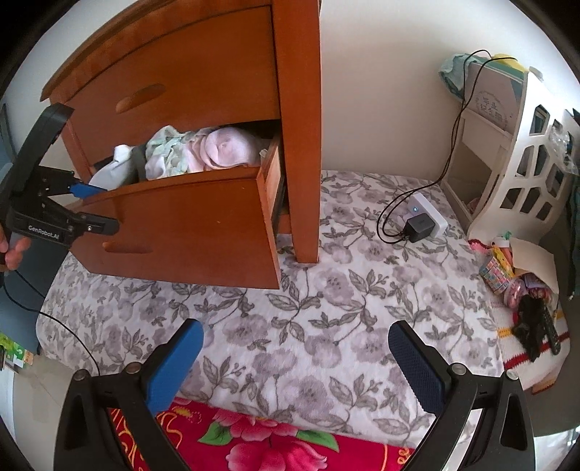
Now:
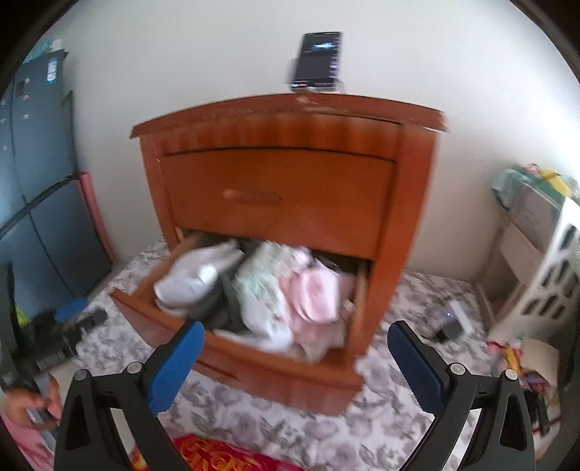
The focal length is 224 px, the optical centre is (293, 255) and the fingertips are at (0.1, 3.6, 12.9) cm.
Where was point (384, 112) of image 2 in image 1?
out of view
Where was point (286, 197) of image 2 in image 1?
[169, 81]
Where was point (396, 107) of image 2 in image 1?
out of view
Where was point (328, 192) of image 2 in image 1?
[207, 58]
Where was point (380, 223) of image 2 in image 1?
[273, 75]
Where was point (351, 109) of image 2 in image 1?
out of view
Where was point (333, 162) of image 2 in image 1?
[204, 29]
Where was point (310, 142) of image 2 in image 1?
[179, 22]
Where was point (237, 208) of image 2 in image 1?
[130, 115]
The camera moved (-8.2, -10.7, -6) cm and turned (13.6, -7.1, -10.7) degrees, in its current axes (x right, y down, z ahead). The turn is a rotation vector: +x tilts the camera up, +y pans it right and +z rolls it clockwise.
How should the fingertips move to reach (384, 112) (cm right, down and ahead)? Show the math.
Match in image 1: out of view, so can't triangulate
Depth by eye ≈ 18.2 cm
Right of the camera ≈ 9.4 cm
Down from the camera ≈ -14.7 cm
From the fingertips = (right, down, depth) - fingertips = (9.4, -14.7, 18.2) - (0.1, 3.6, 12.9) = (9.3, -18.3, 5.3) cm
Between the fingers? no
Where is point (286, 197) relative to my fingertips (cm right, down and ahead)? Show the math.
Match in image 1: (169, 81)
Lens distortion: too large to triangulate
Depth by eye ≈ 30.4 cm
Right of the camera ≈ -1.0 cm
Down from the camera ≈ -8.1 cm
From the fingertips = (right, down, depth) - fingertips = (-1.0, -8.1, 30.4) - (0.1, 3.6, 12.9) = (-1.1, -11.7, 17.5) cm
Between the fingers? no
